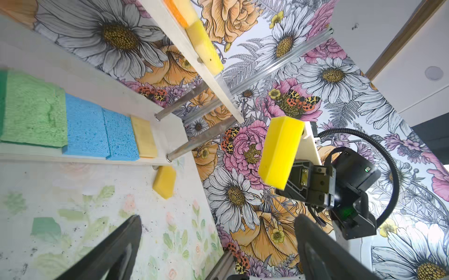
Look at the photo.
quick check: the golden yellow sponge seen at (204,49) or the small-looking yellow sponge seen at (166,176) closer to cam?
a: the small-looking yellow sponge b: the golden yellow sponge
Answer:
b
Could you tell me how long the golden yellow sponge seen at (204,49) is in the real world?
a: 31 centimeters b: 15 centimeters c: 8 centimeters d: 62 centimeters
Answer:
c
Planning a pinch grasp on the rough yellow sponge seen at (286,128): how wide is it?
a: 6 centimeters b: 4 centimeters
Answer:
b
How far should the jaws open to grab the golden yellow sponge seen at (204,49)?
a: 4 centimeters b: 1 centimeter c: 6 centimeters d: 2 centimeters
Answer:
d
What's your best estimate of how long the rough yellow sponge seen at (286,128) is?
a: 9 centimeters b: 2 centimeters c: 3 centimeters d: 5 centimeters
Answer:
a
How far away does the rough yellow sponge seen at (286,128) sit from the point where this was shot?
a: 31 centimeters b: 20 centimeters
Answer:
b
